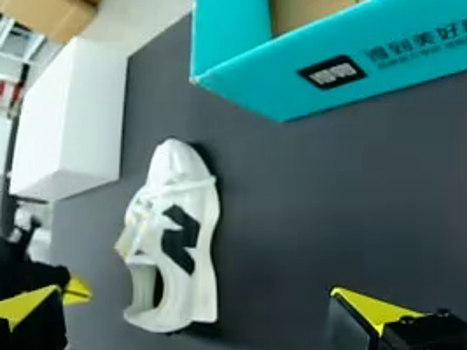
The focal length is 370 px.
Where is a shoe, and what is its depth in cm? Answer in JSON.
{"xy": [163, 242], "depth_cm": 48.0}
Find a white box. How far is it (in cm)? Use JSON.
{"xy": [69, 132], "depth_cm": 70.3}
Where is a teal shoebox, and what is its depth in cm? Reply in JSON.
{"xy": [256, 67], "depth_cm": 34.2}
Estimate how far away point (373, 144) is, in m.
0.376
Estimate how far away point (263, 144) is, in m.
0.497
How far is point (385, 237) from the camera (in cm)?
34.5
